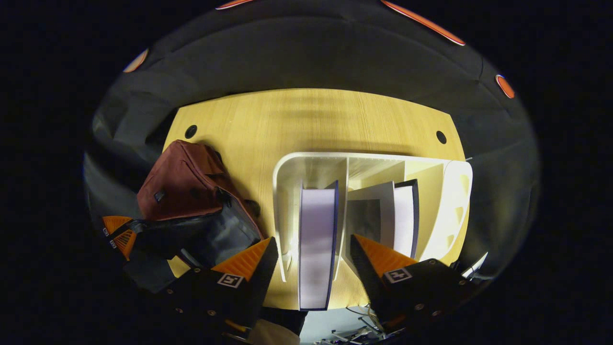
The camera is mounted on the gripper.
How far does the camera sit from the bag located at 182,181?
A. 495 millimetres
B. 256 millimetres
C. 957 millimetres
B
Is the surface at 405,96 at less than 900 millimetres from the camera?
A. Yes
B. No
A
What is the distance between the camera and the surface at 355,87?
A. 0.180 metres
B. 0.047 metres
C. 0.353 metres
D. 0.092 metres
C
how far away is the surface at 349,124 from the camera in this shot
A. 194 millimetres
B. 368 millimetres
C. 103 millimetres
B
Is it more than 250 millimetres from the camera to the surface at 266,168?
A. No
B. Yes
B
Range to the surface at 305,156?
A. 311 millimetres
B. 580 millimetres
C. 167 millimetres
C
